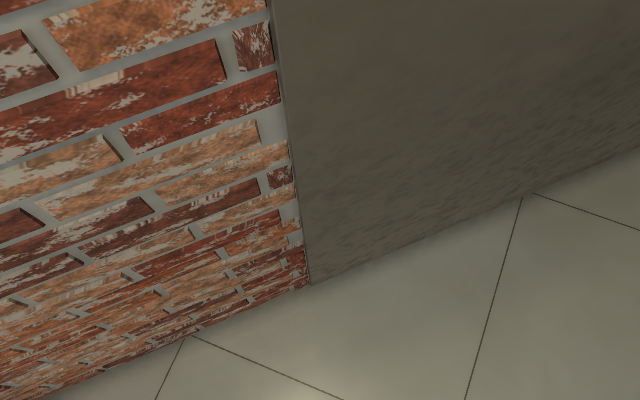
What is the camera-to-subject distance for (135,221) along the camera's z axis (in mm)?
578

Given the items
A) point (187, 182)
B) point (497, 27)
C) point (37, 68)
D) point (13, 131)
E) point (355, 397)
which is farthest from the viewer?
point (355, 397)

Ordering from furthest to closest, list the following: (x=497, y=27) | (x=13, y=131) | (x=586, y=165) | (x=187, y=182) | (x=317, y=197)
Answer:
(x=586, y=165) > (x=317, y=197) > (x=187, y=182) > (x=497, y=27) > (x=13, y=131)

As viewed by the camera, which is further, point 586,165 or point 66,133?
point 586,165

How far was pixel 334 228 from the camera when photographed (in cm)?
88.3

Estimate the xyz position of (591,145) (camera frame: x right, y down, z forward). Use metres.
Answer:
(0.575, -0.115, 1.114)

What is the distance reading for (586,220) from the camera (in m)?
1.286

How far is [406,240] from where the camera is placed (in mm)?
1208

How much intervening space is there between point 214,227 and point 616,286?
3.306 ft

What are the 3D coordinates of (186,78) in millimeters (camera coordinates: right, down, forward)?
(-99, -90, 391)

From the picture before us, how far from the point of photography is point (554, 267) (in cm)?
124.6

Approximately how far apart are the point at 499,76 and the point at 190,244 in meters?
0.442

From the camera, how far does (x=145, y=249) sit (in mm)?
649

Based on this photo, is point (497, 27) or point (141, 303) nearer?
point (497, 27)

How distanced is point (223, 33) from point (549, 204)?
113.5 cm

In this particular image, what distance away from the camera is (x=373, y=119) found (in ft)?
1.876

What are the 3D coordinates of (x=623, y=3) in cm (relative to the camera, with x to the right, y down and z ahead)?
(32.8, -21.2, 56.8)

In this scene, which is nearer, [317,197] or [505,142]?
[317,197]

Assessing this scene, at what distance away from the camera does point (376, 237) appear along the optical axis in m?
1.063

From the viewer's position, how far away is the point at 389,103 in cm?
55.3

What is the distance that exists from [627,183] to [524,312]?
43.9cm

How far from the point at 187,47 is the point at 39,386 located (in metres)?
0.964

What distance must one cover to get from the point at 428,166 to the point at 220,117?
0.418 m
